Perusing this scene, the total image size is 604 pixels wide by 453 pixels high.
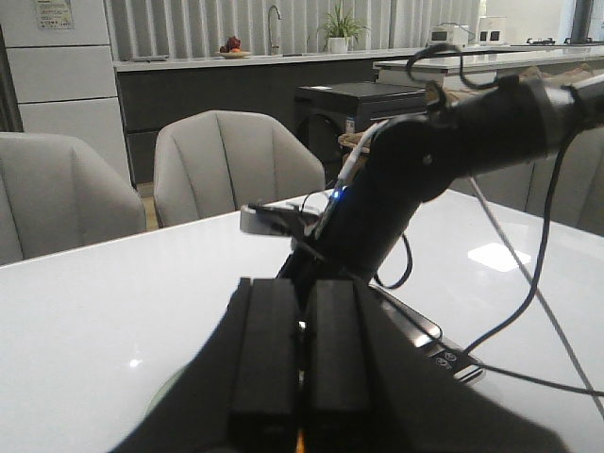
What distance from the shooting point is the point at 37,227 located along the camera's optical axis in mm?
1052

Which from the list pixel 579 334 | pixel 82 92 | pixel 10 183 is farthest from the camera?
pixel 82 92

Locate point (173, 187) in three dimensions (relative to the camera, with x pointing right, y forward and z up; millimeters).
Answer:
(-321, 1149, 45)

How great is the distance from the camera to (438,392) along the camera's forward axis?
2.86 inches

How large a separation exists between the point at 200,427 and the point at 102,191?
1.088 metres

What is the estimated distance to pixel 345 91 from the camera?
2297 millimetres

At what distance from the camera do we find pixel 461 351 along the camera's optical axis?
521mm

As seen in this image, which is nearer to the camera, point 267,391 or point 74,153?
point 267,391

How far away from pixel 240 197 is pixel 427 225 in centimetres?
59.1

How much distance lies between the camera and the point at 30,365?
0.546 metres

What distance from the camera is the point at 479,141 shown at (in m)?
0.321

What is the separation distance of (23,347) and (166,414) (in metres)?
0.622

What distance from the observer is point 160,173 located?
1.142 meters

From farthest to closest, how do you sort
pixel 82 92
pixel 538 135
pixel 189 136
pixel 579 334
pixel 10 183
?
pixel 82 92 → pixel 189 136 → pixel 10 183 → pixel 579 334 → pixel 538 135

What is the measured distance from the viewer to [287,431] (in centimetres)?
7.4

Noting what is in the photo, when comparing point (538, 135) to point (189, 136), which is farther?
point (189, 136)

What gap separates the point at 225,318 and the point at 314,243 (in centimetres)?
27.9

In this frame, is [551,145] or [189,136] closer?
[551,145]

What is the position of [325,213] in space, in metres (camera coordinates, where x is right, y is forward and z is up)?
(0.018, 0.377, -0.007)

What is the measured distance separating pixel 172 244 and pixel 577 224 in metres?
0.948

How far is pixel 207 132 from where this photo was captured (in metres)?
1.272

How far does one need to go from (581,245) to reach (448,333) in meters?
0.386

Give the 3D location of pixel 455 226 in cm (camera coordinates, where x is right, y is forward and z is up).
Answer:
(29.6, 90.1, -4.1)
